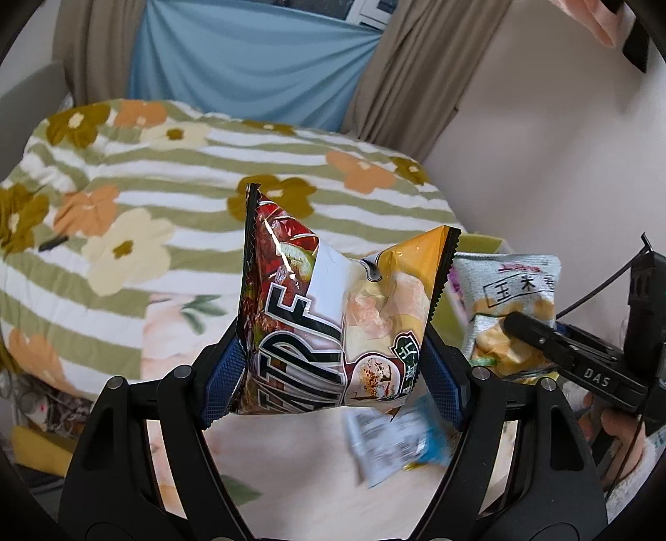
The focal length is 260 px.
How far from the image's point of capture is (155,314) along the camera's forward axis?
1.018 feet

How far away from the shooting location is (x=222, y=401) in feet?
0.245

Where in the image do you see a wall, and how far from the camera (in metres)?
(541, 158), 0.804 metres

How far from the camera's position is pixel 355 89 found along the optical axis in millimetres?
1231

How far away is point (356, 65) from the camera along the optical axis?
112.2cm

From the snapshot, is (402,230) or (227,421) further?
(402,230)

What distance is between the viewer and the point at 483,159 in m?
1.129

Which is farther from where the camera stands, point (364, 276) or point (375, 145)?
point (375, 145)

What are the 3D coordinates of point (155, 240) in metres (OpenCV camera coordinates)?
(-0.492, -0.043, 0.587)

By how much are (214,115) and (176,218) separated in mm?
720

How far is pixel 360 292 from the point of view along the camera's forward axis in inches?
4.08

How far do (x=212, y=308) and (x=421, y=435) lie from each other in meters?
0.348

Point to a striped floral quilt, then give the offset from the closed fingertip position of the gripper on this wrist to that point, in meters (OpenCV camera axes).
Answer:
[167, 175], offset (-0.549, -0.303, 0.564)

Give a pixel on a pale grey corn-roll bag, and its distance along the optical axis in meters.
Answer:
(511,287), 0.173 meters

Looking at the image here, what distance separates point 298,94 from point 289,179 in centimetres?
71.3

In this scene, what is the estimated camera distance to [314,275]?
0.094 metres

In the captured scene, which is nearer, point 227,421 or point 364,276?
point 364,276

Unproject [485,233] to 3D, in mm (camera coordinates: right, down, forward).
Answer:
(772, -115, 1137)

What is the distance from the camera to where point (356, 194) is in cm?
96.5

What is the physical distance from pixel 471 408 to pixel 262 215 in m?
0.101
